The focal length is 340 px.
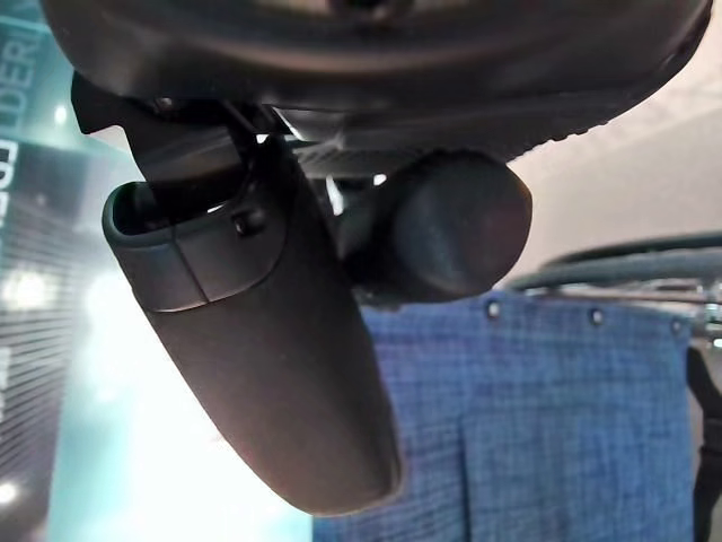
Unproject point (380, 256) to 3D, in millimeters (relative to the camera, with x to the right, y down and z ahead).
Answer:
(5, -5, 73)

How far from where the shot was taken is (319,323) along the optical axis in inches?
2.58

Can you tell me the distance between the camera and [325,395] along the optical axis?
0.230 feet

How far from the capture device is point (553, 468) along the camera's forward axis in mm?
257

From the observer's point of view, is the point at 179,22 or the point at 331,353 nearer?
the point at 179,22

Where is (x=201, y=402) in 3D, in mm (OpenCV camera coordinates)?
(-32, 25, 69)

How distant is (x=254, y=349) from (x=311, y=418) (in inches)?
0.79

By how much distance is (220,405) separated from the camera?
69 mm

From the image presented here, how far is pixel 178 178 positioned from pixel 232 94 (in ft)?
0.062

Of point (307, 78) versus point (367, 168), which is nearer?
point (307, 78)

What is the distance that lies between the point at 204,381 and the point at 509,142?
0.074m

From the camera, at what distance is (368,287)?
3.25 inches

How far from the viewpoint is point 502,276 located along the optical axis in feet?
0.227

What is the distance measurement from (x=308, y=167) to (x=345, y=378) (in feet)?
0.163

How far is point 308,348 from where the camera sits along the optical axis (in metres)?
0.066

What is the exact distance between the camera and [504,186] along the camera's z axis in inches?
2.58

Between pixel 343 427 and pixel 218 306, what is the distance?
3.7 centimetres

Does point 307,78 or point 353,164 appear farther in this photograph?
point 353,164

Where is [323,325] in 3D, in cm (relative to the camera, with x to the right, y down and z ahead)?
(-0.7, 0.9, 6.6)

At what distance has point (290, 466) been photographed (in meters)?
0.076
